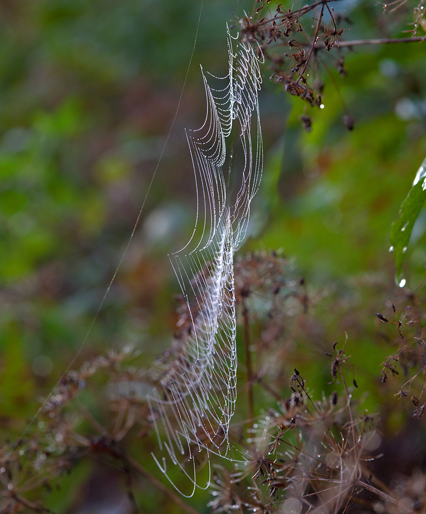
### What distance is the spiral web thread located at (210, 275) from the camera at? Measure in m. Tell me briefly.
Depth: 0.389 metres.

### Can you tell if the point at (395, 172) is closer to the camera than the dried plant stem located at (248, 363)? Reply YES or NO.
NO

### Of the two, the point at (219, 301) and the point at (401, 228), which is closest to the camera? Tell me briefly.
That's the point at (401, 228).

